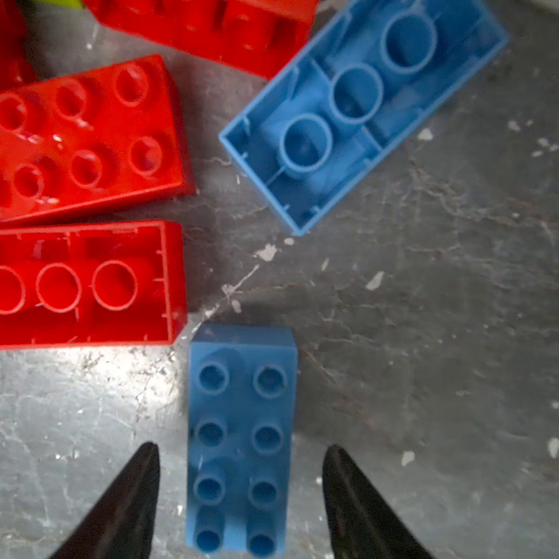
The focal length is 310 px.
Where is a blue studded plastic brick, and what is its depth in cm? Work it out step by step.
Position in the image: (241, 392)
Endpoints: (189, 437), (289, 443)
Size in the image = sqrt((289 - 189)^2 + (443 - 437)^2) = 100 px
Actual size: about 2.9 cm
Distance = focal length * actual size / size in the image = 310 * 2.9 / 100 = 9.0 cm
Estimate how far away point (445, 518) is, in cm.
11.6
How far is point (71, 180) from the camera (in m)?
0.086
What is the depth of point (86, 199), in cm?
8.6
